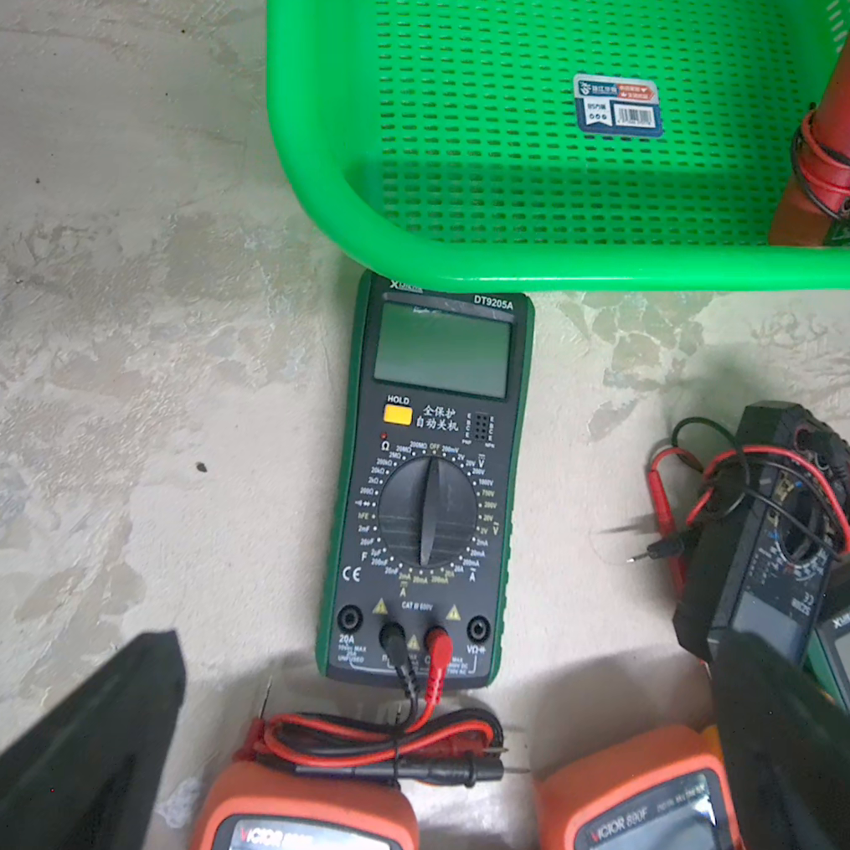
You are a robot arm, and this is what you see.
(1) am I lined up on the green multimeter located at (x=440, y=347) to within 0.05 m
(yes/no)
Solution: Yes.
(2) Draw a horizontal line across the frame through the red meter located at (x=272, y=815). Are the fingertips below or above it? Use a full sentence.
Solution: The fingertips appear above the red meter located at (x=272, y=815) in the frame.
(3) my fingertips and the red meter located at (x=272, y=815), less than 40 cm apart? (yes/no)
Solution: Yes.
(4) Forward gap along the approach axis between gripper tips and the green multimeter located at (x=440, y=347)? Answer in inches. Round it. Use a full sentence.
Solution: Depth-wise, along the approach, the green multimeter located at (x=440, y=347) lies in front of the fingers by 7 in.
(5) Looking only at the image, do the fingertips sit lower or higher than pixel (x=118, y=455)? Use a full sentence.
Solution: In the image, the fingertips appear lower than pixel (x=118, y=455).
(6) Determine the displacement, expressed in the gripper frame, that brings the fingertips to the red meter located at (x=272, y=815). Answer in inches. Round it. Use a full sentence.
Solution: Measured from the fingertips in the end effector's frame, the red meter located at (x=272, y=815) lies 3 in left, 5 in down and 2 in forward.
